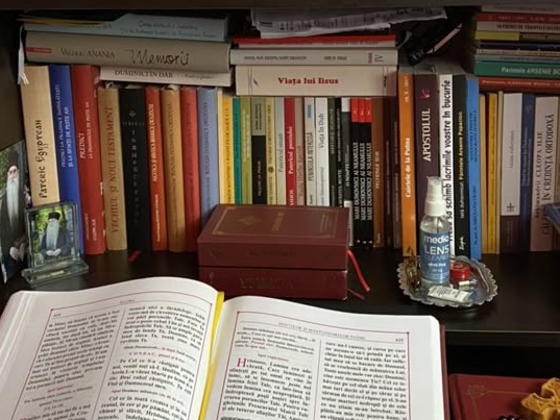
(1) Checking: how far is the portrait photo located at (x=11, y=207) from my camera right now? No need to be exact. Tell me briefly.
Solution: Close to 113 cm.
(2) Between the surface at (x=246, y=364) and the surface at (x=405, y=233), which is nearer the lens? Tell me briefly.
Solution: Looks like the surface at (x=246, y=364).
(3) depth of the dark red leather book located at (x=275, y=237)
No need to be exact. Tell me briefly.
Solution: About 106 cm.
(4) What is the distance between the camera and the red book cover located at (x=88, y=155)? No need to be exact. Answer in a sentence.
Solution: The camera is 114 cm from the red book cover located at (x=88, y=155).
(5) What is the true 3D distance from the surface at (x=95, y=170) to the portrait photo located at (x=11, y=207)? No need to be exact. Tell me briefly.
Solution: Just about 10 cm.
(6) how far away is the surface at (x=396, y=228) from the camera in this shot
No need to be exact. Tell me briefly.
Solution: 114 cm.
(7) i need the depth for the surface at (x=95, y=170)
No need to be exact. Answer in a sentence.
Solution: The surface at (x=95, y=170) sits about 114 cm away.
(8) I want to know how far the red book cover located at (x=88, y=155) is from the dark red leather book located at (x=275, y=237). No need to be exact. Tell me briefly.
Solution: About 23 cm apart.
